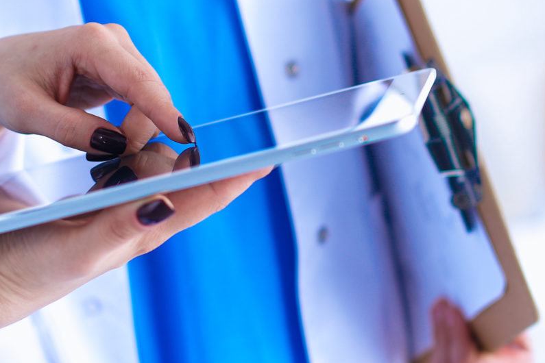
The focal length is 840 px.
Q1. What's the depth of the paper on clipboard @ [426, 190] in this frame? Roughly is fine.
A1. 45 centimeters

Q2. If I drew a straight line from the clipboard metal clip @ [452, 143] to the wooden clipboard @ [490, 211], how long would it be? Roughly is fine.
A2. 4 centimeters

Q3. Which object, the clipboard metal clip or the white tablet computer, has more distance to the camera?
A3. The clipboard metal clip

